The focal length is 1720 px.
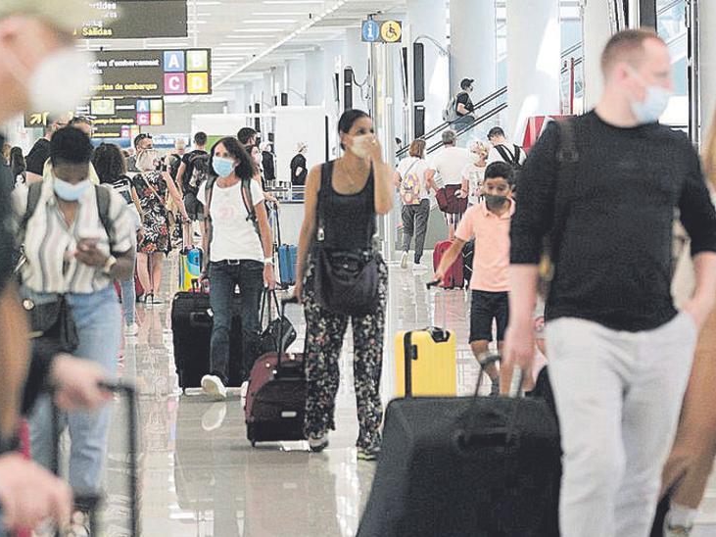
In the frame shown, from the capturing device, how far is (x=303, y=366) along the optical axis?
27.7 ft

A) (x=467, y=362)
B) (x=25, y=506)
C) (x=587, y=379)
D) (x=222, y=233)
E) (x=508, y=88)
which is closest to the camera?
(x=25, y=506)

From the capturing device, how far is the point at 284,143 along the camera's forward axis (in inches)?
1256

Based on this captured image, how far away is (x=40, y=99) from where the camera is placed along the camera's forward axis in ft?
8.09

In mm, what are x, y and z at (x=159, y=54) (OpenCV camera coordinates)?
(-3755, -4042, 32405)

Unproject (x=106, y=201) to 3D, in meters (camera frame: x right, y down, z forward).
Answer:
(-0.92, -0.25, 6.26)

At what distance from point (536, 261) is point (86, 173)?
197cm

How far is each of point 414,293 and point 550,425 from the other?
15628mm

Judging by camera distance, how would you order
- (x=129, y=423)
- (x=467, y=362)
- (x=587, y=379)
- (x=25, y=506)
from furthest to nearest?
1. (x=467, y=362)
2. (x=587, y=379)
3. (x=129, y=423)
4. (x=25, y=506)

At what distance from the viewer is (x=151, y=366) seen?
1266 cm

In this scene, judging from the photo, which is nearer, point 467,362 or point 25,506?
point 25,506

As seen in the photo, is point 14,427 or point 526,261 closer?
point 14,427

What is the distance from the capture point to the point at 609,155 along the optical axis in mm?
4760

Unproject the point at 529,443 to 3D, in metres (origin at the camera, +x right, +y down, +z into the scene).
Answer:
(0.50, 0.51, 5.08)

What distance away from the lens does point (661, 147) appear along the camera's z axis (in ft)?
15.9

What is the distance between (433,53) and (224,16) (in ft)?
20.7

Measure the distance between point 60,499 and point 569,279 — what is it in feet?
8.78

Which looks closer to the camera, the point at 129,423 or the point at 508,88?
the point at 129,423

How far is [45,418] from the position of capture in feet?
19.4

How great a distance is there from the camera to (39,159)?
25.0 ft

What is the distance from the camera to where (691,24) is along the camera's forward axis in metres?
12.3

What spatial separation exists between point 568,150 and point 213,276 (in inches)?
223

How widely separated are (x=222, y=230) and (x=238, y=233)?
3.7 inches
